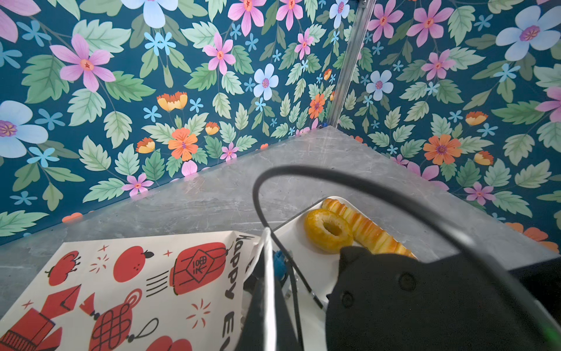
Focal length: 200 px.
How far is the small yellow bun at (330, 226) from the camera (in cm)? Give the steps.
True size ~ 7.7 cm
Opposite edges: (319, 248), (337, 214)
Size in the image = sqrt((337 - 319)**2 + (248 - 214)**2) = 38 px
Depth = focal length * true size / size in the image = 200 * 7.7 / 38 = 40.5 cm
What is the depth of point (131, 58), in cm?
34.8
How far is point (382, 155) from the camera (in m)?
0.65
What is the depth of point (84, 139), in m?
0.36
